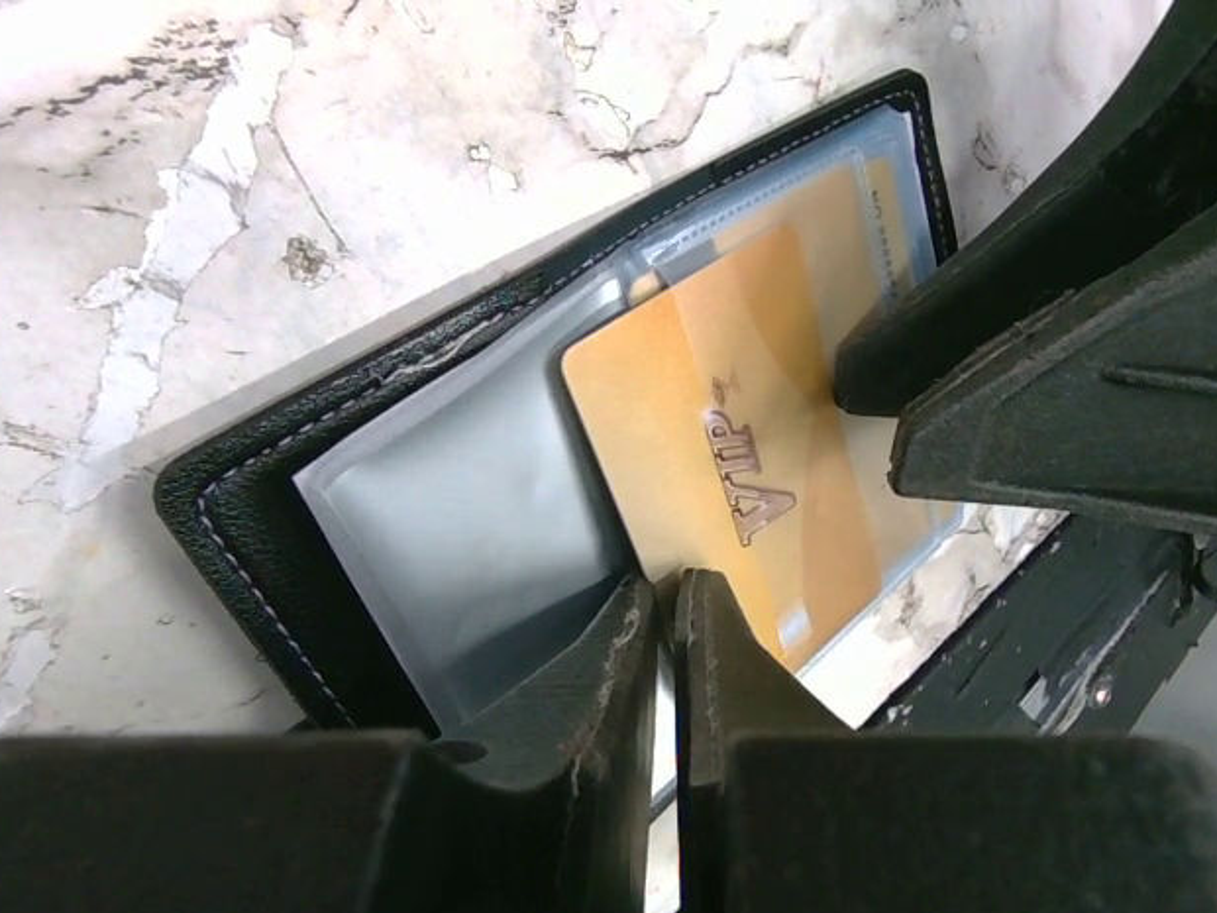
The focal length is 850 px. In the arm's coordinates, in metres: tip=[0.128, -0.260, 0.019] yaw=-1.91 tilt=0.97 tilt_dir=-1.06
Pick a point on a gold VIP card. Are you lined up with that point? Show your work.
Gold VIP card: pixel (746, 472)
Going straight down, the gripper lands at: (652, 580)
Error right in the image ≈ 0.021 m
Error up in the image ≈ 0.018 m
Image right, in the arm's axes = (cos(yaw), sin(yaw)) = (cos(-1.91), sin(-1.91)) = (-0.333, -0.943)
Image up, in the arm's axes = (-sin(yaw), cos(yaw)) = (0.943, -0.333)
Move = error right * image right + error up * image up = 0.021 * (-0.333, -0.943) + 0.018 * (0.943, -0.333) = (0.010, -0.026) m
Goal = tip + move = (0.128, -0.260) + (0.010, -0.026) = (0.138, -0.286) m
Distance to move = sqrt(0.010^2 + (-0.026)^2) = 0.028 m
Lined up (within 0.02 m)? 0.028 >= 0.02, so no
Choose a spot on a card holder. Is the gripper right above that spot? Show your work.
Card holder: pixel (232, 505)
Going straight down, the gripper lands at: (652, 580)
Error right in the image ≈ -0.066 m
Error up in the image ≈ 0.024 m
Image right, in the arm's axes = (cos(yaw), sin(yaw)) = (cos(-1.91), sin(-1.91)) = (-0.333, -0.943)
Image up, in the arm's axes = (-sin(yaw), cos(yaw)) = (0.943, -0.333)
Move = error right * image right + error up * image up = -0.066 * (-0.333, -0.943) + 0.024 * (0.943, -0.333) = (0.045, 0.054) m
Goal = tip + move = (0.128, -0.260) + (0.045, 0.054) = (0.173, -0.206) m
Distance to move = sqrt(0.045^2 + 0.054^2) = 0.070 m
Lined up (within 0.02 m)? 0.070 >= 0.02, so no
